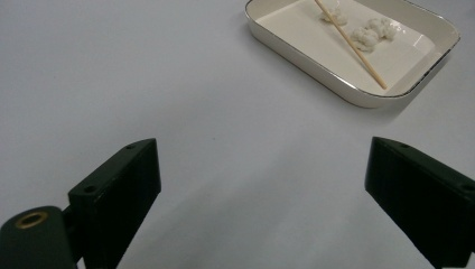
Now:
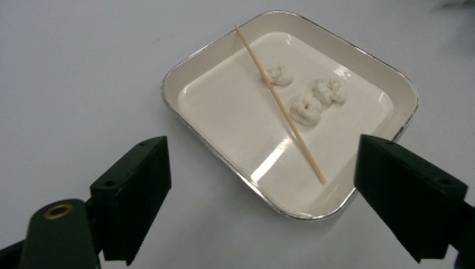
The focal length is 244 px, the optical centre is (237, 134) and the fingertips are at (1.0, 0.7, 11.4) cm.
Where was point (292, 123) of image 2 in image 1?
[354, 47]
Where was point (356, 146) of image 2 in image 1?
[405, 71]
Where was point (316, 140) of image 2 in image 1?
[374, 61]
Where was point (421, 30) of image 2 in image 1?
out of view
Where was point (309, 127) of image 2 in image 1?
[367, 52]
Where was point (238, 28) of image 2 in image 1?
out of view
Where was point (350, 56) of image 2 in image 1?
[395, 7]
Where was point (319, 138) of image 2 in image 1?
[376, 60]
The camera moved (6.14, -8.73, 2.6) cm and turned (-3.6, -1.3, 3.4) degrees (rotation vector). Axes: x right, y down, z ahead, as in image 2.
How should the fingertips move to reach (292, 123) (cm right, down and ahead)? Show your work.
Same point in image 1: (354, 47)
Lens distortion: small
With the camera's turn undone = (354, 47) rotated by (3.6, 1.3, -3.4) degrees = (358, 21)
Parallax in y = 21 - 123 = -102 px
Pixels from centre = 21 - 134 = -113 px
Depth = (focal length * move down - pixels from centre * move ahead) / parallax = (244 * (-8.73) - (-113) * 2.6) / (-102) = (-2130.12 - (-293.8)) / (-102) = -1836.32 / (-102) = 18.0 cm
Right of the camera = (x - centre x) * depth / focal length = (292 - 237) * 18.0 / 244 = 4.1 cm
Down from the camera = (y - centre y) * depth / focal length = (123 - 134) * 18.0 / 244 = -0.8 cm
Offset = (right, down, depth) - fingertips = (4.1, -0.8, 18.0) - (1.0, 0.7, 11.4) = (3.1, -1.5, 6.6) cm
Would closing now pinch that exact spot? no
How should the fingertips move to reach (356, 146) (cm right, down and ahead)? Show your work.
Same point in image 1: (405, 71)
Lens distortion: small
With the camera's turn undone = (405, 71) rotated by (3.6, 1.3, -3.4) degrees = (412, 43)
Parallax in y = 43 - 146 = -103 px
Pixels from centre = 43 - 134 = -91 px
Depth = (focal length * move down - pixels from centre * move ahead) / parallax = (244 * (-8.73) - (-91) * 2.6) / (-103) = (-2130.12 - (-236.6)) / (-103) = -1893.52 / (-103) = 18.4 cm
Right of the camera = (x - centre x) * depth / focal length = (356 - 237) * 18.4 / 244 = 9.0 cm
Down from the camera = (y - centre y) * depth / focal length = (146 - 134) * 18.4 / 244 = 0.9 cm
Offset = (right, down, depth) - fingertips = (9.0, 0.9, 18.4) - (1.0, 0.7, 11.4) = (8.0, 0.2, 7.0) cm
Would closing now pinch that exact spot? no
